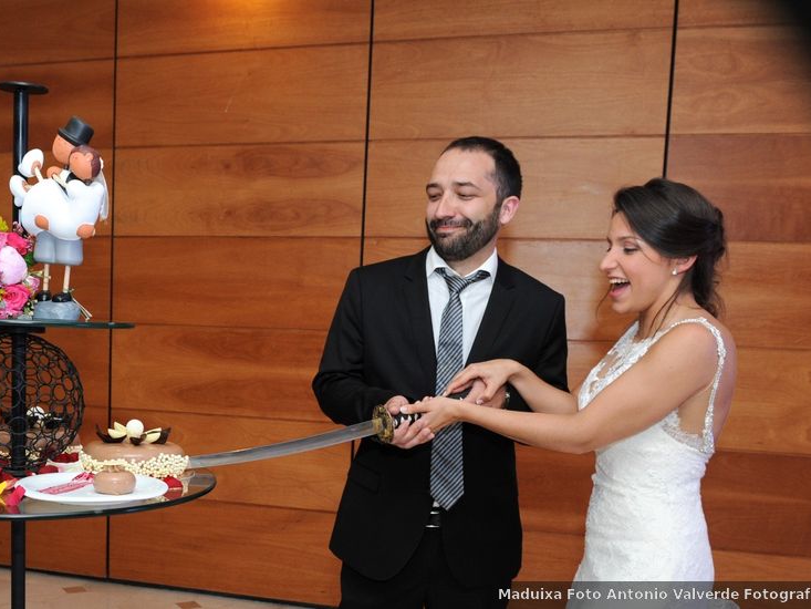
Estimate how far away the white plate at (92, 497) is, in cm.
150.2
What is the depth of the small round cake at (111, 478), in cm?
147.5
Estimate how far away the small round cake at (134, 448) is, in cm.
170.7
